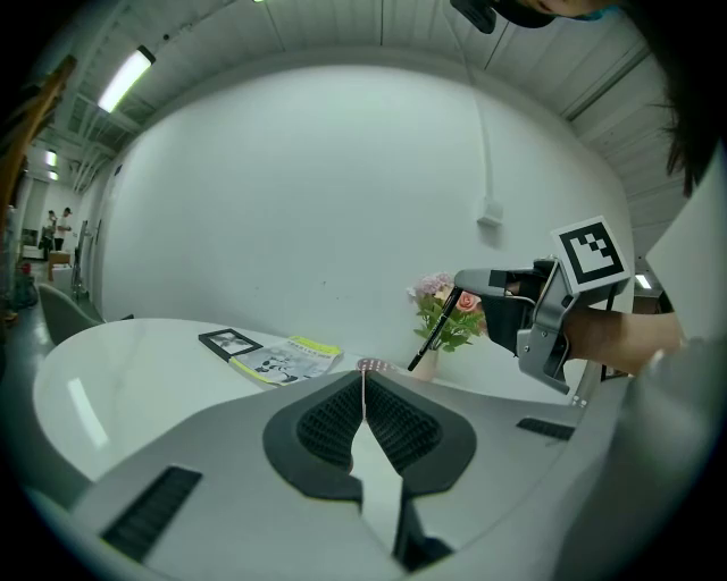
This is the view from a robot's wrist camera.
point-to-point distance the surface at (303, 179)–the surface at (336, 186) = 13.5cm.
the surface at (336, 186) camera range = 55.5cm.
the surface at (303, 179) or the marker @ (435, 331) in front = The marker @ (435, 331).
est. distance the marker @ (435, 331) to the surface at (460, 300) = 10.2cm.
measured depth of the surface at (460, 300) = 29.2cm.
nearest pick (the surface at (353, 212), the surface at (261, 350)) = The surface at (261, 350).
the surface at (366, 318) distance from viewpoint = 56.1cm.
